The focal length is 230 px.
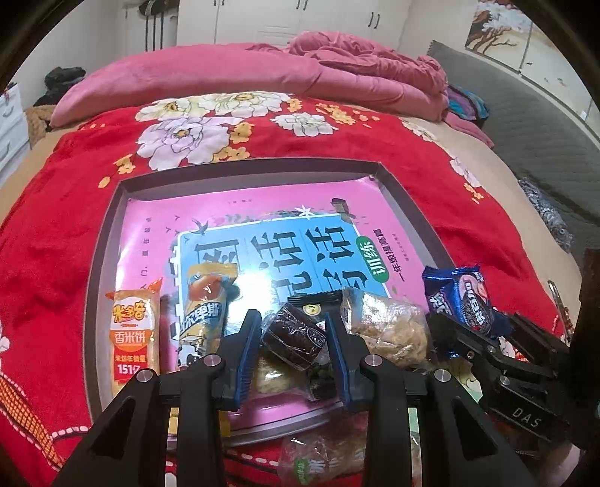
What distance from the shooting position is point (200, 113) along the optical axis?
0.33m

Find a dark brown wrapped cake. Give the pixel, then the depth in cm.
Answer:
(294, 337), 10.7 cm

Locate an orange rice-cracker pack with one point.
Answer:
(133, 337)

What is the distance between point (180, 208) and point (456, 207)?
1.199 ft

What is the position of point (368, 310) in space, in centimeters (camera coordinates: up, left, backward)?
(-3.4, -4.5, -13.7)

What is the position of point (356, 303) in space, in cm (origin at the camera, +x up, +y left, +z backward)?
(-2.9, -3.8, -14.0)

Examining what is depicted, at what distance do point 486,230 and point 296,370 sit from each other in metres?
0.35

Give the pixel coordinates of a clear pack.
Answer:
(319, 461)

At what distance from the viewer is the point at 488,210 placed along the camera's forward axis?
303 mm

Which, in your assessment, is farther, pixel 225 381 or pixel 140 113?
pixel 140 113

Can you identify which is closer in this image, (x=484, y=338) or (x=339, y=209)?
(x=484, y=338)

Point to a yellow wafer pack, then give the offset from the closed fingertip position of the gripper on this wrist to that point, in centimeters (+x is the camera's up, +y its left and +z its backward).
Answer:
(204,304), offset (0.5, 5.6, -0.4)

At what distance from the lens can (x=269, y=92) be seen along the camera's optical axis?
15.40 inches

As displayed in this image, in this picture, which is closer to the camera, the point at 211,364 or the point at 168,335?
the point at 211,364

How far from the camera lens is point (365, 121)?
0.40 m

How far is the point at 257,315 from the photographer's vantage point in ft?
0.37

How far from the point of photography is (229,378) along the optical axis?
0.237 ft

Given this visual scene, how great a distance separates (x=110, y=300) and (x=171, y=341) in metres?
0.06

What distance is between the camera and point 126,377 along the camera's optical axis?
0.311ft

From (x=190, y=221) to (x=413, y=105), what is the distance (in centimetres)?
84.4

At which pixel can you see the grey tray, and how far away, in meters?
(109, 232), 0.154 meters

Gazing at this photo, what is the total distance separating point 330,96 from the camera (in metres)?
0.51
